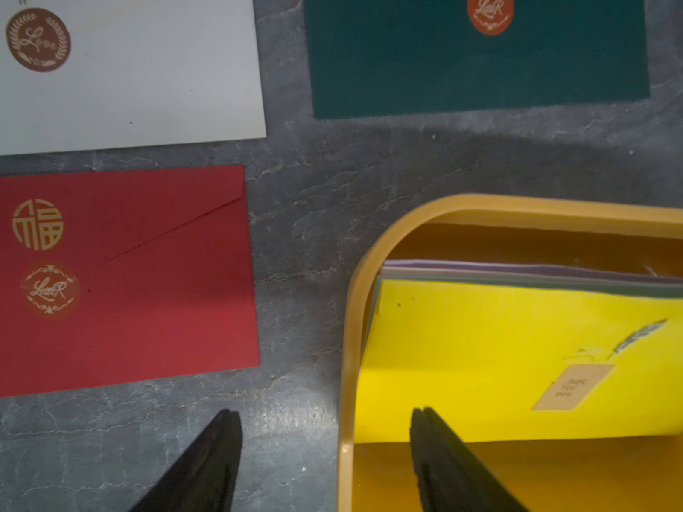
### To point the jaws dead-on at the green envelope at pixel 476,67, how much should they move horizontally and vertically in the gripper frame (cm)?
right by 9 centimetres, up by 11 centimetres

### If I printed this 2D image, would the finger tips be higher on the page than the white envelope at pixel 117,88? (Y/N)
N

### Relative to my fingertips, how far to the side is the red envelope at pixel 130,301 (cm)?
left by 11 centimetres

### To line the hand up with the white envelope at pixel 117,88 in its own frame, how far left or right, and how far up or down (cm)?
left by 11 centimetres, up by 9 centimetres

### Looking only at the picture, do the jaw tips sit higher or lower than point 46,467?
higher

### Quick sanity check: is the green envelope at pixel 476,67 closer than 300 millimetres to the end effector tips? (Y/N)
Y

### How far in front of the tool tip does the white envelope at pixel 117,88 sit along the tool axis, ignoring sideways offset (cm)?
11 centimetres

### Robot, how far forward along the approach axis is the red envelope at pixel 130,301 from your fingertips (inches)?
3 inches

